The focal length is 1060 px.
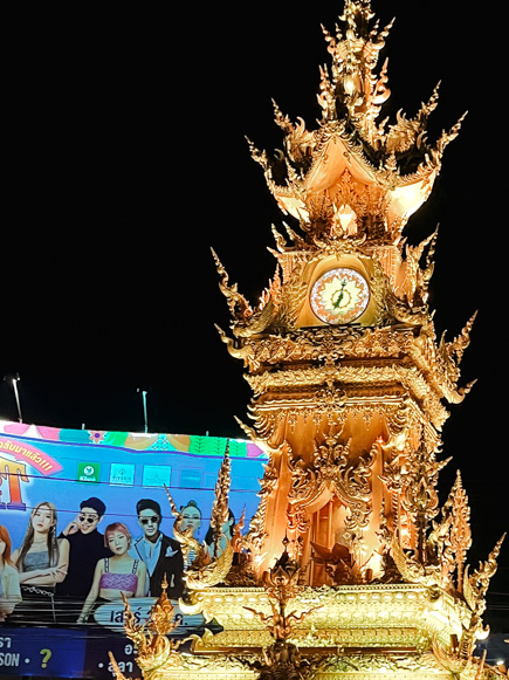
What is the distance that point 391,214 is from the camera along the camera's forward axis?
19.6 m

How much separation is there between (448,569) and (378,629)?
185 centimetres

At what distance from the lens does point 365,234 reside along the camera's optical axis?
19349 millimetres

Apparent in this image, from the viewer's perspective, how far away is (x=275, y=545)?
17460mm

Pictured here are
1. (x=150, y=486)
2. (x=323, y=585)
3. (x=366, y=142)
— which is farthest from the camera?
(x=150, y=486)

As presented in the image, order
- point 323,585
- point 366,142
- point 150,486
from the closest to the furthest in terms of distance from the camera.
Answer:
point 323,585, point 366,142, point 150,486

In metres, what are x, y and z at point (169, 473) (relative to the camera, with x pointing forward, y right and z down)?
(45.85, -3.56, 5.65)

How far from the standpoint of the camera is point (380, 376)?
1782 cm

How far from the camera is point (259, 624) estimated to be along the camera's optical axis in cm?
1643

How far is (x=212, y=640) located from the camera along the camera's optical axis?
16.5 meters

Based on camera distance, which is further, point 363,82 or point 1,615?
point 1,615

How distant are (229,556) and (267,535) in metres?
0.70

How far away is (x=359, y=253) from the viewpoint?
61.8ft

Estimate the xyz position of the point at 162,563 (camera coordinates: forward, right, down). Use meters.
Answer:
(44.96, -3.77, 9.28)

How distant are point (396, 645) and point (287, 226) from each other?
8414mm

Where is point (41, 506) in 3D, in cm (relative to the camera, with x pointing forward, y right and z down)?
(4499, -870, 683)

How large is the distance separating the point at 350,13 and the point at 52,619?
3023cm

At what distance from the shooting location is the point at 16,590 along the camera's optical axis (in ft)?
144

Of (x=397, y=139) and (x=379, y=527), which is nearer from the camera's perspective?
(x=379, y=527)

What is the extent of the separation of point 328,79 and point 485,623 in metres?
10.8

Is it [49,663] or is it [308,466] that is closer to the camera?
[308,466]

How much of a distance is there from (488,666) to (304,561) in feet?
11.0

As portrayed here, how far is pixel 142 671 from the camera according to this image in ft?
54.9
